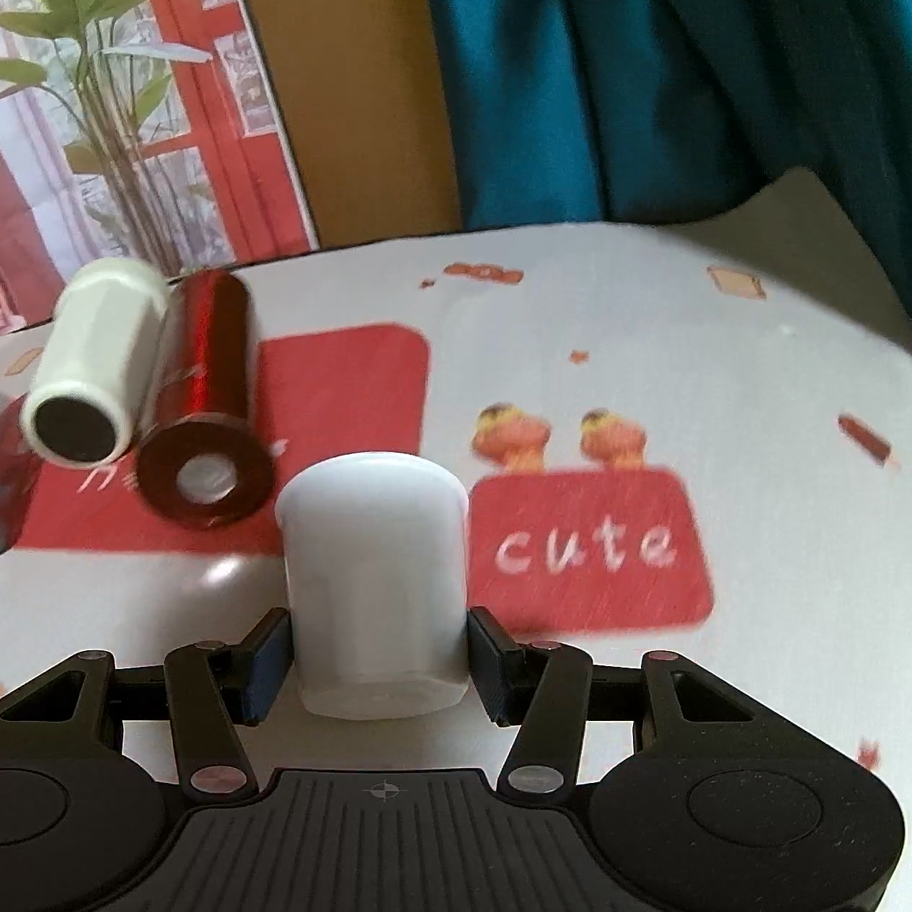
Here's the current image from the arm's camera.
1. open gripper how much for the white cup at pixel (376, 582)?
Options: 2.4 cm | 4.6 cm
4.6 cm
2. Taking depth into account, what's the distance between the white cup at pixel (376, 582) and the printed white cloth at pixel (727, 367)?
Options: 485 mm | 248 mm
248 mm
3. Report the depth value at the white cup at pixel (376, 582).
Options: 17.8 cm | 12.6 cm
12.6 cm
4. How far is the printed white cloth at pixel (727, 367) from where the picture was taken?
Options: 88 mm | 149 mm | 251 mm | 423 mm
251 mm
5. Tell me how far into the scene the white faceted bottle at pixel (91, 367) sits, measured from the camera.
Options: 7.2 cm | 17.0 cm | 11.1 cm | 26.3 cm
26.3 cm
